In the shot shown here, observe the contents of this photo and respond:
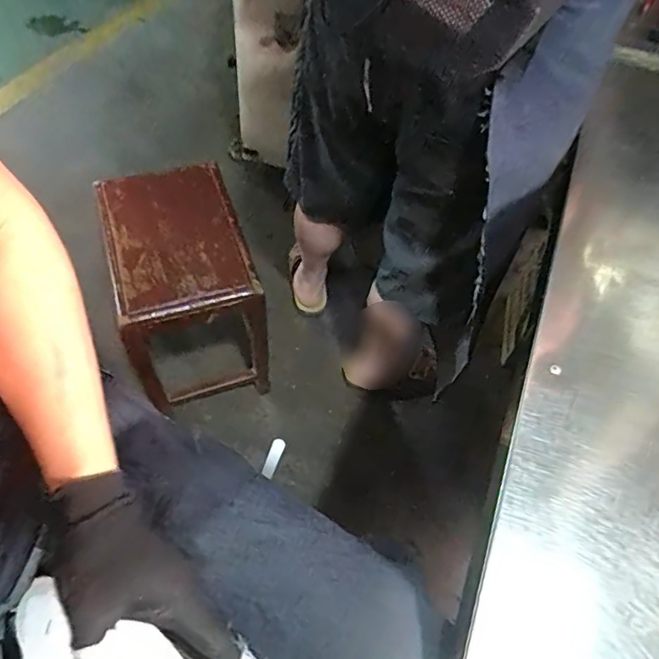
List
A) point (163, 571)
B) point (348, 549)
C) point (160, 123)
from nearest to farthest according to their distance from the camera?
point (163, 571)
point (348, 549)
point (160, 123)

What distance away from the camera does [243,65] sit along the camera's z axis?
1375 millimetres

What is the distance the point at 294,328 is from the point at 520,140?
83.6 centimetres

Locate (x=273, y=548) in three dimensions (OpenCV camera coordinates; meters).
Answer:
(-0.042, 0.164, 0.389)

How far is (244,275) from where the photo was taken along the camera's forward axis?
897 mm

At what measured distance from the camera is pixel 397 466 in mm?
1213

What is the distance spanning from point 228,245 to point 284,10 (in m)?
0.609

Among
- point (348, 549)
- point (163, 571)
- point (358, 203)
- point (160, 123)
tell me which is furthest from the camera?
point (160, 123)

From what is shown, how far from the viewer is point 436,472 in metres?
1.206

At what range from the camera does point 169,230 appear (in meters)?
0.943

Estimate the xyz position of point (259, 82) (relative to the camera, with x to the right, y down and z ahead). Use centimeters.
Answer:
(-18.4, -64.8, 136.3)

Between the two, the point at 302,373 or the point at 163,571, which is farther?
the point at 302,373

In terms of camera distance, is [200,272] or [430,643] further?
[200,272]

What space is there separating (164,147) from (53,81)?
0.516 m

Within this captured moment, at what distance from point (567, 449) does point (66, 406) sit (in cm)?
38.8

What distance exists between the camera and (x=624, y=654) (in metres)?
0.350

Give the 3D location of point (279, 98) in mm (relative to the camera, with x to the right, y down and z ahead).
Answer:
(-128, -593, 1332)

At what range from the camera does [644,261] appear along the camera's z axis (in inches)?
46.19

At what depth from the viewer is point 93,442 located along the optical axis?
360 mm

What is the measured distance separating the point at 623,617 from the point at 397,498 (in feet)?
2.763

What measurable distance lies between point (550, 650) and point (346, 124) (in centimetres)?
65.6

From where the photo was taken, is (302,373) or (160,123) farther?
(160,123)

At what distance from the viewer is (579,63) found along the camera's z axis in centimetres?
56.3
